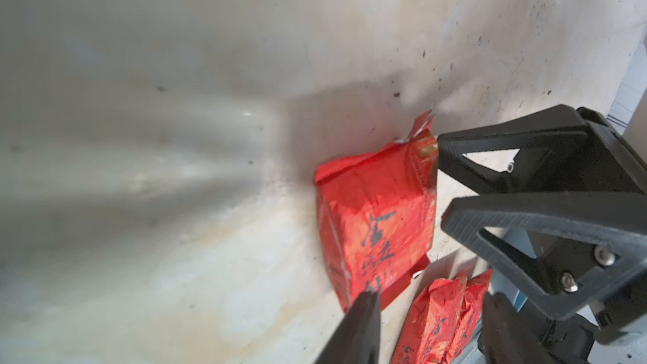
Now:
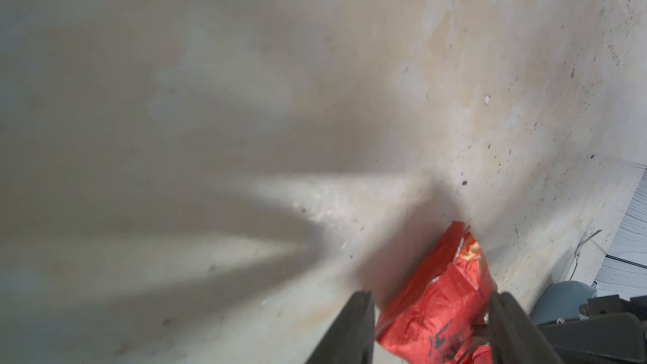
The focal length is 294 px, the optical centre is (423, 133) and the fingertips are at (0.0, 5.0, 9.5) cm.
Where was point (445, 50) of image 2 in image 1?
out of view
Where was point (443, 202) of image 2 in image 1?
[371, 114]
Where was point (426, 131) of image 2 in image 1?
[333, 14]
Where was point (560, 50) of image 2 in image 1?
out of view
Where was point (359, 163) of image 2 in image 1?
[240, 36]
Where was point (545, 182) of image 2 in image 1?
[497, 112]
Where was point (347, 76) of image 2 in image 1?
out of view
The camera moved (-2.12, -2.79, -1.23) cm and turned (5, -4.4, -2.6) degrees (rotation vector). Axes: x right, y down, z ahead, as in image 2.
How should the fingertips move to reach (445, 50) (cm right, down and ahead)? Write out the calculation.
Match in image 1: out of view, so can't triangulate
Estimated depth ≈ 10.4 cm
Right of the camera ≈ 0.8 cm
Down from the camera ≈ -2.7 cm
Offset = (right, down, depth) − fingertips = (0.8, -2.7, 10.4) − (0.0, 5.0, 9.5) = (0.8, -7.7, 0.9) cm
Between the fingers? no
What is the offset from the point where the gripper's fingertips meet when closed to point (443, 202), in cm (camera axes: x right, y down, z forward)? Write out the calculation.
Match in image 1: (371, 114)
Lens distortion: small, but non-square pixels can throw off triangulation
Estimated depth ≈ 13.7 cm
Right of the camera ≈ 0.9 cm
Down from the camera ≈ 3.0 cm
Offset = (right, down, depth) − fingertips = (0.9, 3.0, 13.7) − (0.0, 5.0, 9.5) = (0.9, -2.0, 4.2) cm
Between the fingers? no
